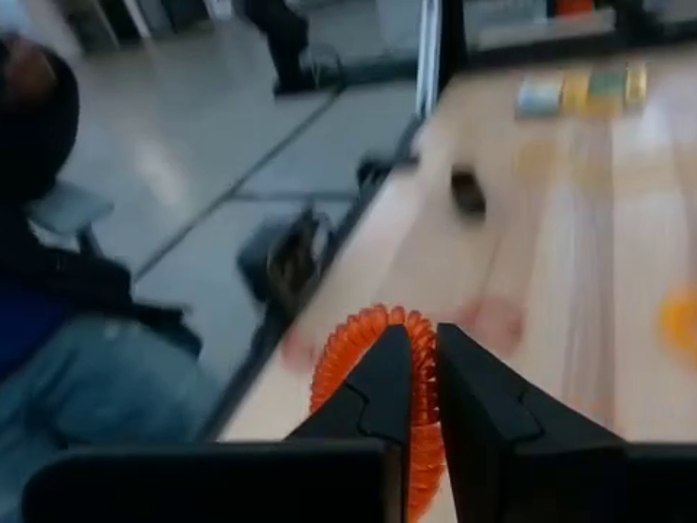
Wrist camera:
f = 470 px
Given 4000mm, is the surface at (164, 281) nearer the camera than that? (yes/no)
Yes.
Given 400mm, is the surface at (311, 315) nearer the camera than that? (yes/no)
Yes.
Given 500mm, is the surface at (575, 318) nearer the camera than that? (yes/no)
Yes.
Given 770mm, is the surface at (478, 195) nearer the camera than that? (yes/no)
Yes.
